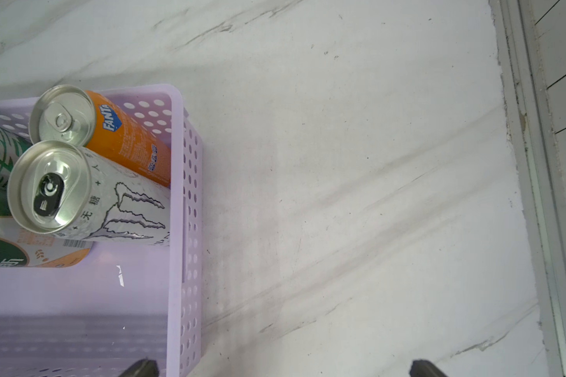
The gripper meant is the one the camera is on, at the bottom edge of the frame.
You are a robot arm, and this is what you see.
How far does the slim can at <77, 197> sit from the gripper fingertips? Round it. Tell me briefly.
Distance is 6 inches.

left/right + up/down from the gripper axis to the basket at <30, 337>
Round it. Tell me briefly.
Move 12 inches to the left and 6 inches down.

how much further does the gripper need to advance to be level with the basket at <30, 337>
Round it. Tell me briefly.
Something like 6 inches.

